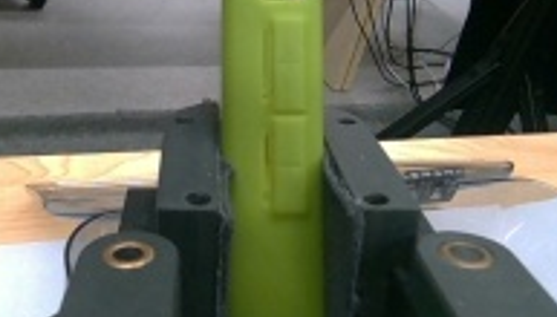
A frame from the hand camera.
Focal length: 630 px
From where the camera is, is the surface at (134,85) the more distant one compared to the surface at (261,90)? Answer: yes
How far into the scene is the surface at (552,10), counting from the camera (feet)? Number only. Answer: 4.4
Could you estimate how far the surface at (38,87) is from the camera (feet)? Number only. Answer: 4.8
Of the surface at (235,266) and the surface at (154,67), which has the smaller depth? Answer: surface at (235,266)
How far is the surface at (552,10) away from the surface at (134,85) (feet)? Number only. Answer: 3.2
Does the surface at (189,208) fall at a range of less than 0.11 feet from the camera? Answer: no
